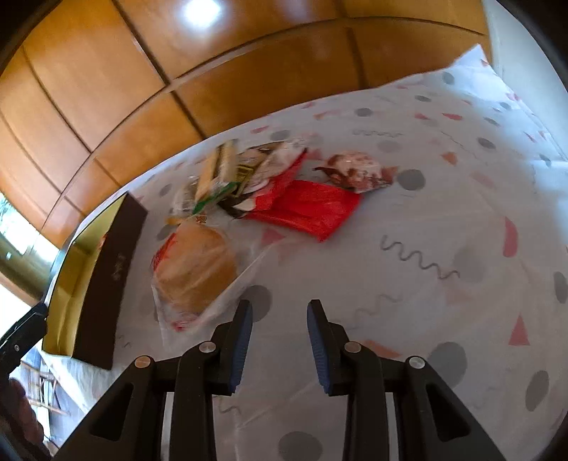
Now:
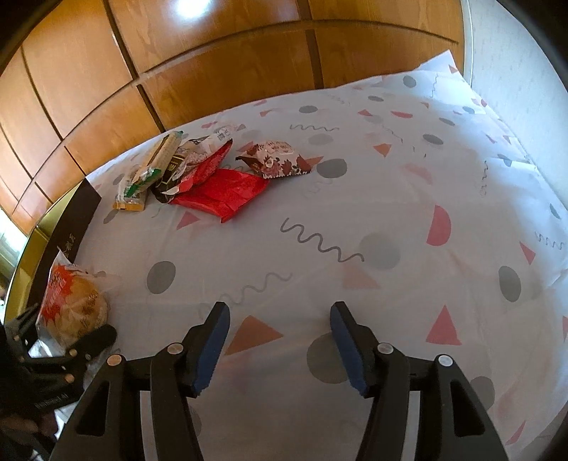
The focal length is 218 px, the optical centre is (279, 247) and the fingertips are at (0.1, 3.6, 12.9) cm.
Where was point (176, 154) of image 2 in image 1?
[239, 163]
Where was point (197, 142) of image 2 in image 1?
[264, 151]
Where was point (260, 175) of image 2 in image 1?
[347, 188]
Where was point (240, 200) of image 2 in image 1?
[334, 216]
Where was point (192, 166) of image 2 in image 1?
[271, 178]
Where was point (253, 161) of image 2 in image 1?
[333, 172]
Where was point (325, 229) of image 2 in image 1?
[422, 245]
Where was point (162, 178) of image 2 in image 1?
[233, 192]
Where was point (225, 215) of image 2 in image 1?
[322, 234]
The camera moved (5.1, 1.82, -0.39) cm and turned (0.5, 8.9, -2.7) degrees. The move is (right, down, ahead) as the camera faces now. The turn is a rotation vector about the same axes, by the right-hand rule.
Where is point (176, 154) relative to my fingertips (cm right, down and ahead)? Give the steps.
Match in image 1: (239, 163)
Lens distortion: too large to triangulate
Estimated depth ≈ 22.7 cm
Right of the camera ≈ -12.6 cm
Down from the camera ≈ -11.4 cm
Offset = (right, down, depth) − fingertips = (-12.6, -11.4, 22.7) − (0.1, 3.6, 12.9) = (-12.7, -15.0, 9.8) cm
Between the fingers? no
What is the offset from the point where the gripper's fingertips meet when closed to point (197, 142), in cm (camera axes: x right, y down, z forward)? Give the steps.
Match in image 1: (264, 151)
Lens distortion: too large to triangulate
Estimated depth ≈ 23.4 cm
Right of the camera ≈ -10.2 cm
Down from the camera ≈ -13.0 cm
Offset = (right, down, depth) − fingertips = (-10.2, -13.0, 23.4) − (0.1, 3.6, 12.9) = (-10.3, -16.6, 10.5) cm
Between the fingers? no
